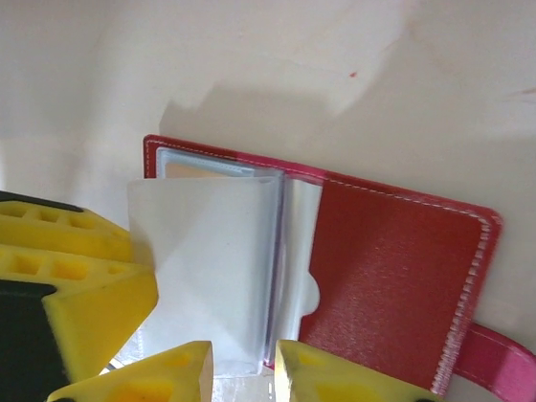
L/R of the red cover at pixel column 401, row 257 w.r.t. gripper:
right
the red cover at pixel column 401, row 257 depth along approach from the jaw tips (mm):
40
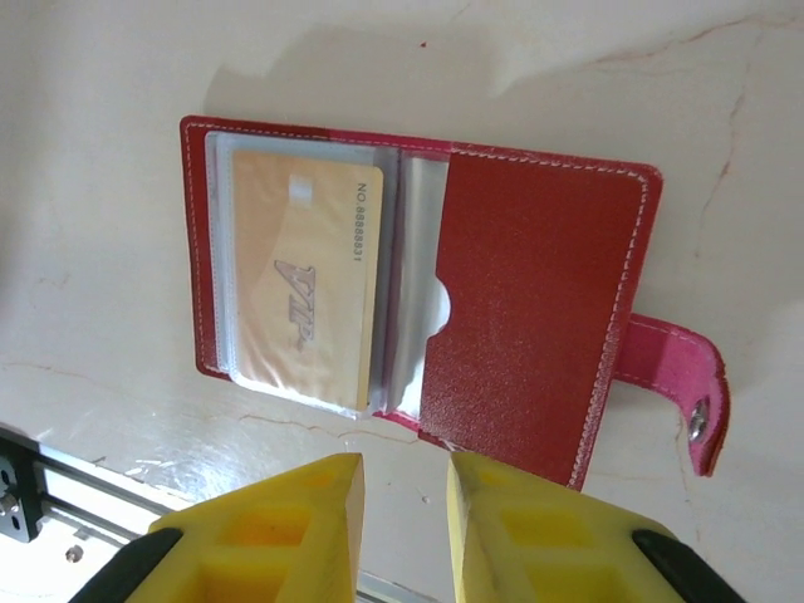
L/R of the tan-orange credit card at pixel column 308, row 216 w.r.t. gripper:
left
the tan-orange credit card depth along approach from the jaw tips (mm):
87
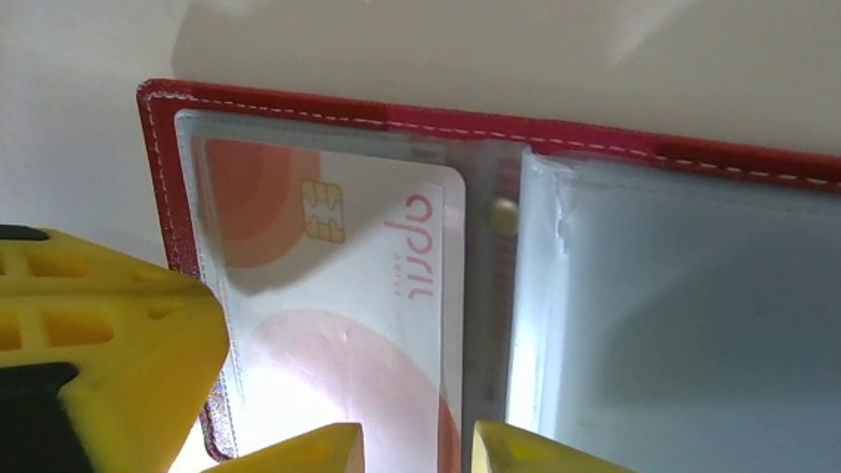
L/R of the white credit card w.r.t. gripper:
left
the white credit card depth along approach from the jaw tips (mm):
26
